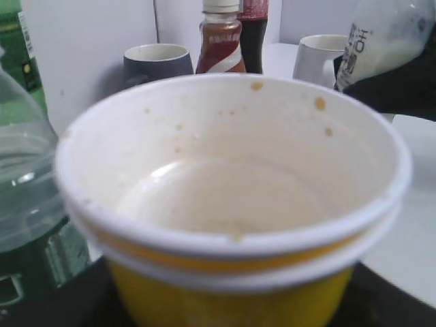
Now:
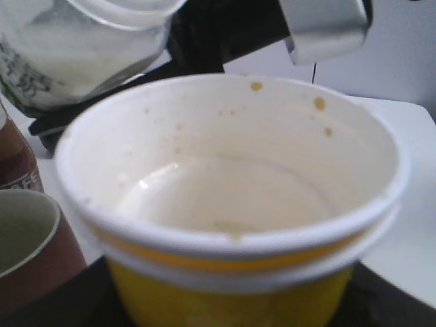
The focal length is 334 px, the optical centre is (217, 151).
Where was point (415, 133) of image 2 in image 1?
out of view
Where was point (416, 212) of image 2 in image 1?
out of view
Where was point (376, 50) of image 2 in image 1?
out of view
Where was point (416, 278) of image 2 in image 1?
out of view
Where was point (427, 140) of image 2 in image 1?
out of view
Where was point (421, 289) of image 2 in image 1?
out of view
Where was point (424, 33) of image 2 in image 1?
out of view
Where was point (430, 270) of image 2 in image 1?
out of view
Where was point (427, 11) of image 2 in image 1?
out of view
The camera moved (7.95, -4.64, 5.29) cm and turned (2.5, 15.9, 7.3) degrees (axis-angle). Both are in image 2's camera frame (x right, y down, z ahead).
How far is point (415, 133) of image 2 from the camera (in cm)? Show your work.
Same point in image 1: out of view, so can't triangulate
Estimated depth ≈ 48.7 cm
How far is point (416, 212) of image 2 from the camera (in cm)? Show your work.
Same point in image 1: out of view, so can't triangulate
Estimated depth ≈ 33.5 cm
